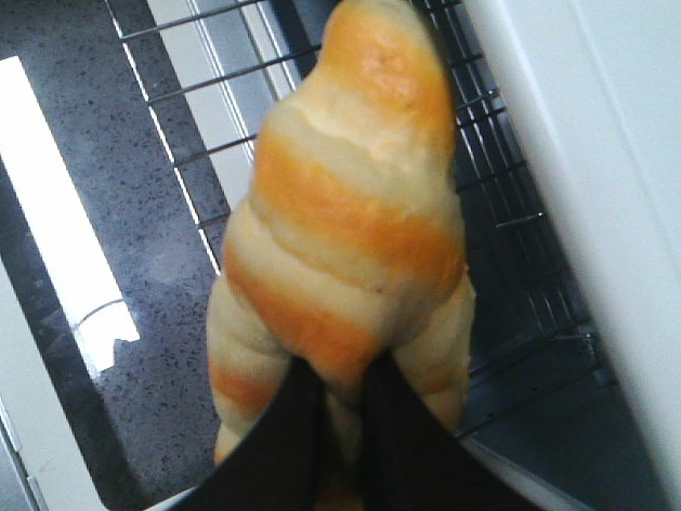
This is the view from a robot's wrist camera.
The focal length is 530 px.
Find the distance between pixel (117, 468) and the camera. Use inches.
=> 9.2 in
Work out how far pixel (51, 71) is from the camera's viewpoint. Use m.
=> 0.245 m
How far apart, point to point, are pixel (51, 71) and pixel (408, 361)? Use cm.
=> 22.3 cm
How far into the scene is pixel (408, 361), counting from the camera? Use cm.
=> 11.9 cm
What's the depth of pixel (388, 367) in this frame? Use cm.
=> 10.3 cm
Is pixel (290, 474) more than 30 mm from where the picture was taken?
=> Yes
